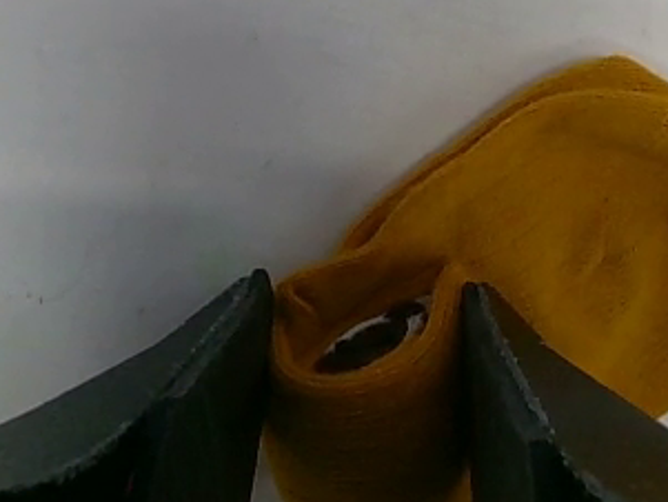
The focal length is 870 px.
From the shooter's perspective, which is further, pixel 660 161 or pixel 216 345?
pixel 660 161

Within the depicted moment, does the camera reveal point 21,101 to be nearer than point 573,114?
Yes

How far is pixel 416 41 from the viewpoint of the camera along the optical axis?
0.152 m

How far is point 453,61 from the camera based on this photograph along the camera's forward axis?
0.156 m

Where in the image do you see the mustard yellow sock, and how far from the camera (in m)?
(622, 223), 0.167 m

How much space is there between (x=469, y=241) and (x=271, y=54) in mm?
48

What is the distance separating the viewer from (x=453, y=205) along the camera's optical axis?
154 mm

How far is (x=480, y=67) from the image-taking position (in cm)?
15.8

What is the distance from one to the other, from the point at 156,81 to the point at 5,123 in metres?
0.023

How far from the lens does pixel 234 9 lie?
5.46 inches

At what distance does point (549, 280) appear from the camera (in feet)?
0.545

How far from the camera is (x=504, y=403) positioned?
93mm

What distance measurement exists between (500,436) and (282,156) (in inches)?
2.81

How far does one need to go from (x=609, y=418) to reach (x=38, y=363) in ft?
0.309

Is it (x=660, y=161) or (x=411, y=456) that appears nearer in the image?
(x=411, y=456)

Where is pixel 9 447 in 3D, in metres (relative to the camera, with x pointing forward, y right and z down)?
(0.080, -0.029, 0.017)

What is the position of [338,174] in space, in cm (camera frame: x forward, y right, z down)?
(15.4, 0.1, -1.4)

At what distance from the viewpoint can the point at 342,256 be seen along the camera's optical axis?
0.497 feet
